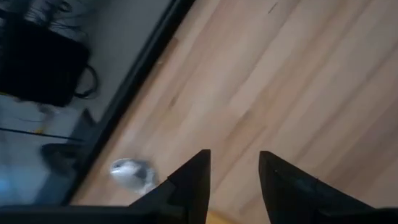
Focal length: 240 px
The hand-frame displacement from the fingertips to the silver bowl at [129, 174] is 0.119m to the left, 0.103m down and 0.154m forward.
